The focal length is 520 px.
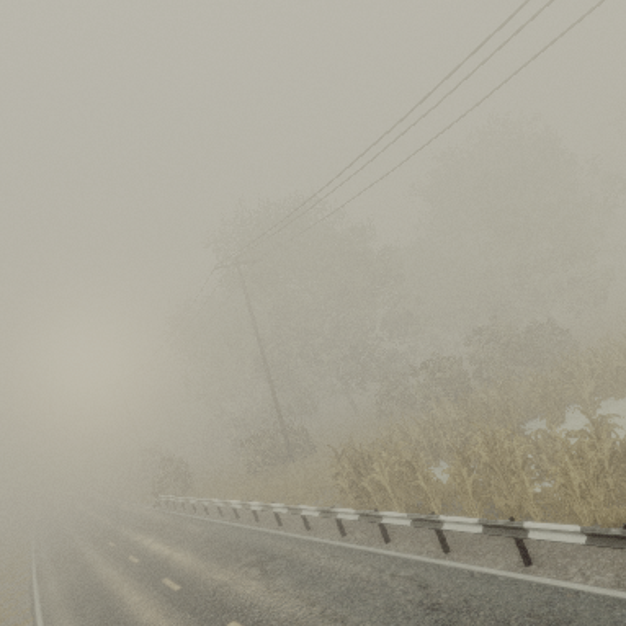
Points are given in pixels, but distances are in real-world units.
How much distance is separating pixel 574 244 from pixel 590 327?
22.6ft

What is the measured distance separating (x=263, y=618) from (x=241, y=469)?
22755mm

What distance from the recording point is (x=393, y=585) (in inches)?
388

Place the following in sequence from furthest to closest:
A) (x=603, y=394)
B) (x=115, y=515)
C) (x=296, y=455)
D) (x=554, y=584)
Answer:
(x=115, y=515) > (x=296, y=455) > (x=603, y=394) > (x=554, y=584)

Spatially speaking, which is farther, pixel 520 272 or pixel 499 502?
pixel 520 272

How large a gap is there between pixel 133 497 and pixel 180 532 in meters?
25.1

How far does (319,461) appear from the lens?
26653 mm

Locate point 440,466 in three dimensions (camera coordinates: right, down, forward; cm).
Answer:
(446, 555, 1876)

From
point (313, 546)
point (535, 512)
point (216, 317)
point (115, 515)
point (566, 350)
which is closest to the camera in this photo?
point (535, 512)

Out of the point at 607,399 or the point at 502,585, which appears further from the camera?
the point at 607,399

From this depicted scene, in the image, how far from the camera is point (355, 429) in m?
31.9

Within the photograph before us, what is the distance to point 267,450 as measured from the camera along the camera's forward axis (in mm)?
29256

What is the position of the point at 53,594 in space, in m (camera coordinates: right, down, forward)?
(-10.17, 11.02, 19.01)

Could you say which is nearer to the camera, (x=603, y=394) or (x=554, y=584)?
(x=554, y=584)

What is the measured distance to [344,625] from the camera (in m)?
8.89

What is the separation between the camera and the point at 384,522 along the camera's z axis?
473 inches

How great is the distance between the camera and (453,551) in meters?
10.9

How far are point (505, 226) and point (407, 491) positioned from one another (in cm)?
2896
